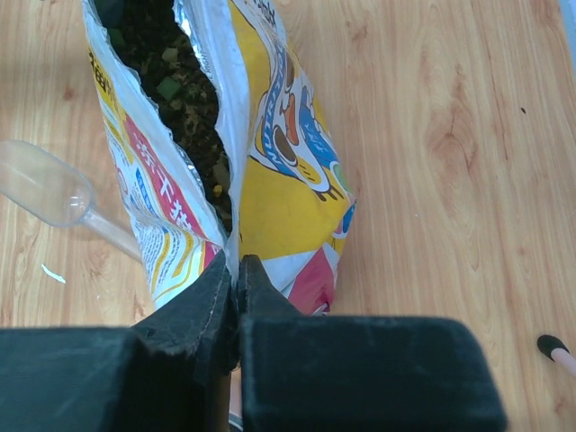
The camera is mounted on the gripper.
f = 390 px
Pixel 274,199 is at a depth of 19 centimetres.
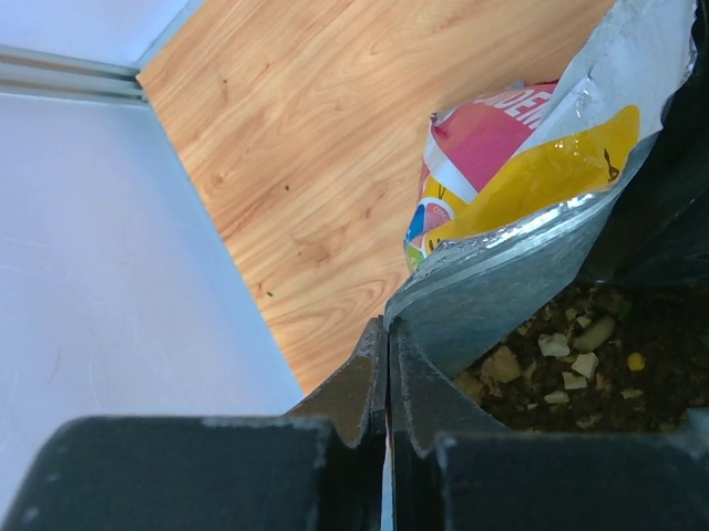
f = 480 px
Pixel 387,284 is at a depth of 46 centimetres.
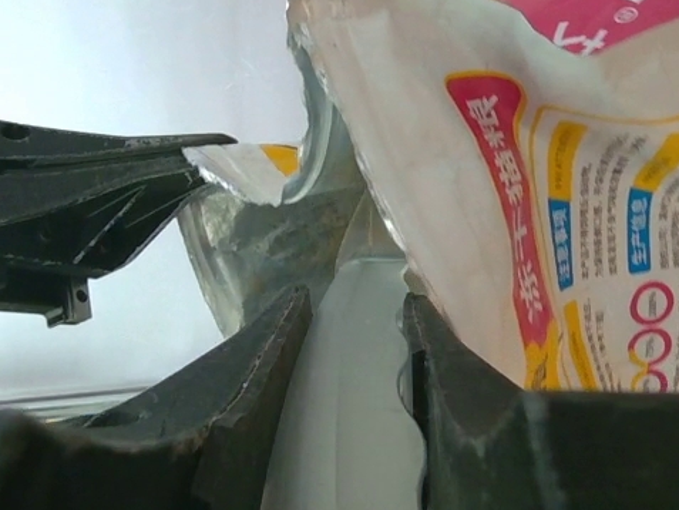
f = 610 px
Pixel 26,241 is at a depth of 24 centimetres.
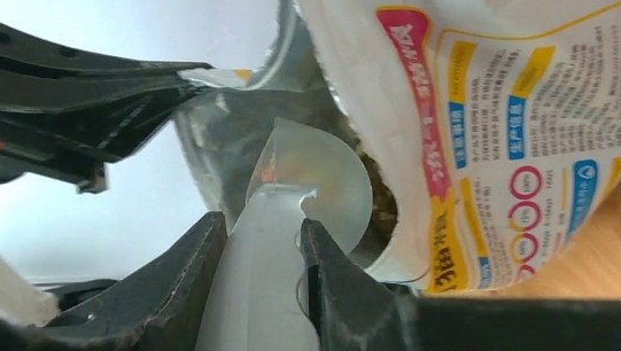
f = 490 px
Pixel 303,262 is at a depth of 12 centimetres.
